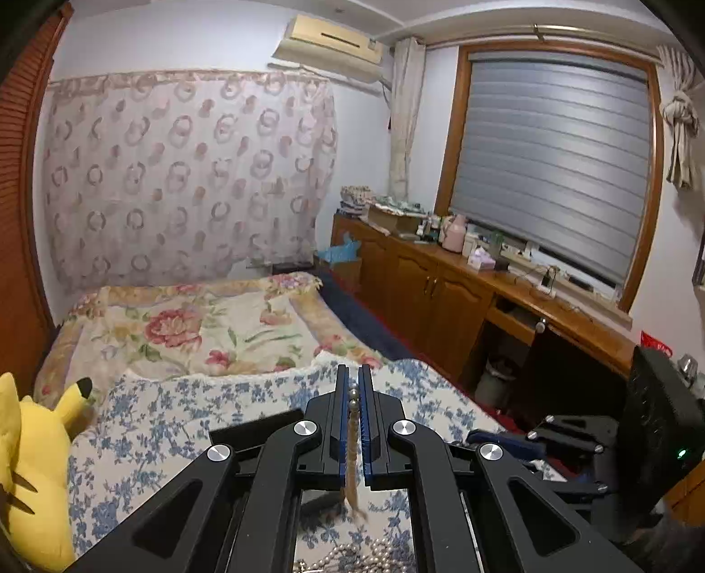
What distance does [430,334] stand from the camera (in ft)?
5.358

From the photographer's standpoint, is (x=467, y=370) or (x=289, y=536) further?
(x=467, y=370)

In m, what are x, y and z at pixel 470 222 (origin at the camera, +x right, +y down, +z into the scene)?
(0.842, -0.467, 1.849)

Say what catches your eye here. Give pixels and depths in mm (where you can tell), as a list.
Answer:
- rose-patterned blanket (196, 331): 964 mm
- wooden cabinet (445, 303): 1524 mm
- yellow plush toy (28, 471)
- pearl necklace (352, 444)

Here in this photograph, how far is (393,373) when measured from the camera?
1.696 feet

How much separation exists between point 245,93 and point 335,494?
2.193m

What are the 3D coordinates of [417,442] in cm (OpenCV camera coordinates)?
(1.9, 4.5, 7.0)

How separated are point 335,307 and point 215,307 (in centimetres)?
56.4

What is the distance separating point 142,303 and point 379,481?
4.539 feet

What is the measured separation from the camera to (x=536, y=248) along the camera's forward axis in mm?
1472

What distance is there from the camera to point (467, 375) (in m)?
1.509

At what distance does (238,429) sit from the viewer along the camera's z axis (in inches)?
11.45

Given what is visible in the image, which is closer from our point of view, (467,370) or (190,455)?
(190,455)

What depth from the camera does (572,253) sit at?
1262 millimetres

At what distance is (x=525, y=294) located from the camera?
1.219 m

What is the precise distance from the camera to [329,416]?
3.34 inches

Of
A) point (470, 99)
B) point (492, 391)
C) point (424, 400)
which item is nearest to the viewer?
point (424, 400)

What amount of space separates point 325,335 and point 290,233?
4.321 feet
